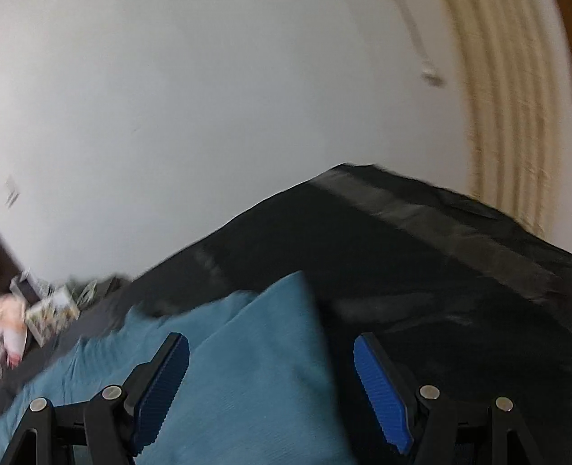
distance from camera to the spot at pixel column 267, row 164, in metres? Tell me briefly. Answer: Depth: 0.836 meters.
distance from camera to the spot at pixel column 49, row 358, in metres? Tell me briefly. Answer: Depth: 0.300 meters.
distance from camera to the spot at pixel column 197, row 329, in metres? Tell me briefly. Answer: Depth: 0.242 meters.
distance from camera to the spot at pixel column 57, row 307, in metres? Tell me briefly. Answer: Depth: 0.654 meters.
distance from camera to the spot at pixel column 211, row 343, in metres? Tell me briefly. Answer: Depth: 0.207 meters.
